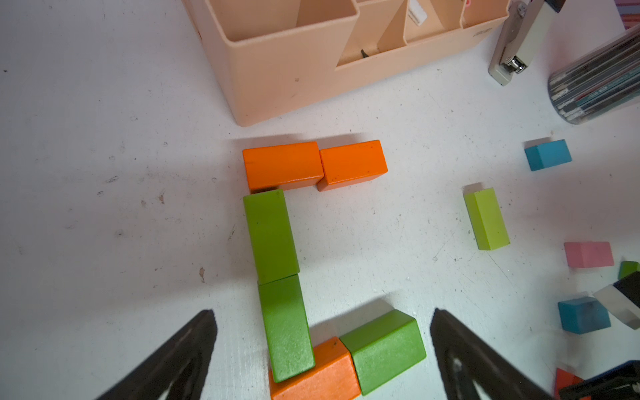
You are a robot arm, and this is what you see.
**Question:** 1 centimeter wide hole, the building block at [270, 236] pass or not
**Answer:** no

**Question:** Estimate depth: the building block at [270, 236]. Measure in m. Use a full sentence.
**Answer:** In this image, the depth of the building block at [270, 236] is roughly 0.16 meters.

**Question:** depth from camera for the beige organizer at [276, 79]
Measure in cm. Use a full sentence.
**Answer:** The z-distance from the camera to the beige organizer at [276, 79] is 15 centimeters.

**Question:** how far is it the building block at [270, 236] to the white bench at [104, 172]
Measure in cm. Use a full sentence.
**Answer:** Measured in 3D, the distance from the building block at [270, 236] to the white bench at [104, 172] is 13 centimeters.

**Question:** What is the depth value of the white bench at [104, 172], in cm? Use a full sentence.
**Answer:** From the viewpoint of this photo, the white bench at [104, 172] is 16 centimeters away.

